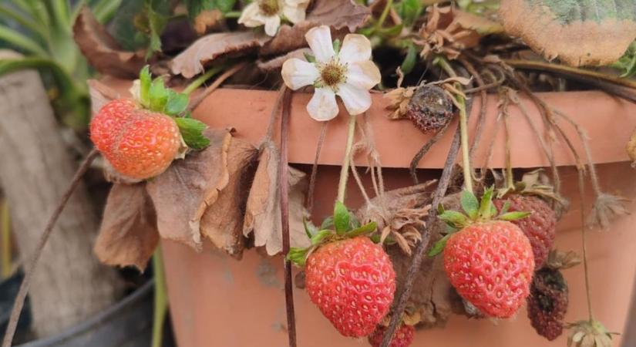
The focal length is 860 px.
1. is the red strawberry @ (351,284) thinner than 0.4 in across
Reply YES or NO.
NO
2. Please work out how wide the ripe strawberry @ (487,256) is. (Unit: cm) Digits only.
2.5
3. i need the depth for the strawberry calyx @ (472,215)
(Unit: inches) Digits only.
9.7
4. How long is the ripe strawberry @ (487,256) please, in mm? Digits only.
37
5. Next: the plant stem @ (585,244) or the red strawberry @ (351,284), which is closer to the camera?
red strawberry
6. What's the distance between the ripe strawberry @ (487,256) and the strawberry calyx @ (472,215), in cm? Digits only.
1.4
